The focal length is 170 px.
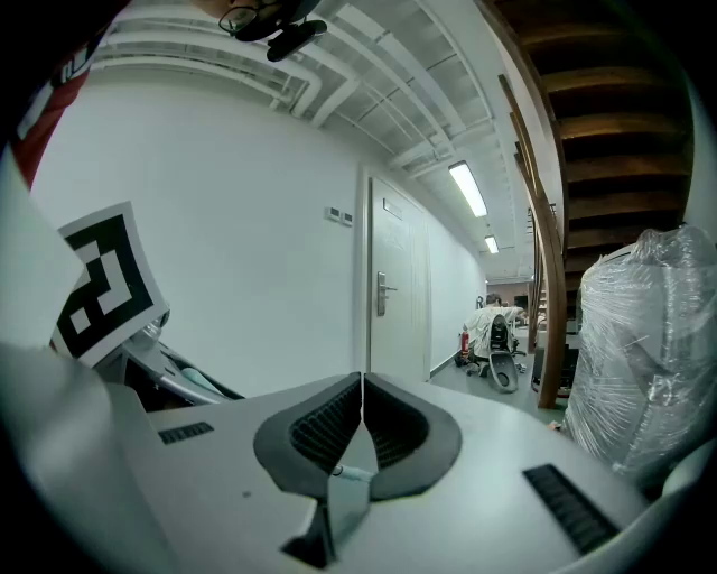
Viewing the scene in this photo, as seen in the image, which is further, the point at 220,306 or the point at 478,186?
the point at 478,186

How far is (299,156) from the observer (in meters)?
0.95

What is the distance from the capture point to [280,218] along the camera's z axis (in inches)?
34.20

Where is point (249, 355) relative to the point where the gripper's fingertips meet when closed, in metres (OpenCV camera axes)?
(-0.539, 0.285, 0.609)

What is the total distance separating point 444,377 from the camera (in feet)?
6.43

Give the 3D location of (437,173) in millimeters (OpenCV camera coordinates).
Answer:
(1092, -1613, 2004)

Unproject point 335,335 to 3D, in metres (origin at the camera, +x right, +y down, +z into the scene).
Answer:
(-0.160, 0.316, 1.076)

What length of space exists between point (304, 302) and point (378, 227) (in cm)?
88.5

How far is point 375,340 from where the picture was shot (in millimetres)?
1301

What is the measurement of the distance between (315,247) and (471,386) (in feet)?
7.28

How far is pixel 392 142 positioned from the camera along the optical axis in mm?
1579

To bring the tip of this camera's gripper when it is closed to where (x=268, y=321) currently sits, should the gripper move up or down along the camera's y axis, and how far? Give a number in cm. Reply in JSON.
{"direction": "down", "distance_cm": 12.0}

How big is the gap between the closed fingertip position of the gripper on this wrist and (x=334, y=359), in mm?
1050

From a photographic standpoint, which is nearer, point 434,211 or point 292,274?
point 292,274

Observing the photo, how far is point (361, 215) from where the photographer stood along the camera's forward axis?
1.28 meters

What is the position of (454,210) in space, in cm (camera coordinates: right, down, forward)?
(182.4, -149.6, 286.9)

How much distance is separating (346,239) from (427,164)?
4.707 feet

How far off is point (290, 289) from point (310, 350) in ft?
1.23

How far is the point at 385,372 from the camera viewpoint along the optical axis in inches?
54.16

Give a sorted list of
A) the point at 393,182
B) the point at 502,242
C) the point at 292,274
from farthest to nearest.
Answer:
the point at 502,242, the point at 393,182, the point at 292,274

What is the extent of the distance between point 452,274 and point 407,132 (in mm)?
2196

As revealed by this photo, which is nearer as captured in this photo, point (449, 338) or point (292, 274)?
point (292, 274)

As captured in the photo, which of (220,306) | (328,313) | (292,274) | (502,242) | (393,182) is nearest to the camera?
(220,306)

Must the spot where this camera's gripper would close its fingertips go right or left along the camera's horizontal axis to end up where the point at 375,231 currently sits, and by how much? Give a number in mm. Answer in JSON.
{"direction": "right", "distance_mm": 139}

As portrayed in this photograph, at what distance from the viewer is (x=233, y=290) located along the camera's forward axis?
2.278 ft

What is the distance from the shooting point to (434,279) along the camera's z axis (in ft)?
7.00

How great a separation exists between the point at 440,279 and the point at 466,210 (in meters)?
1.74
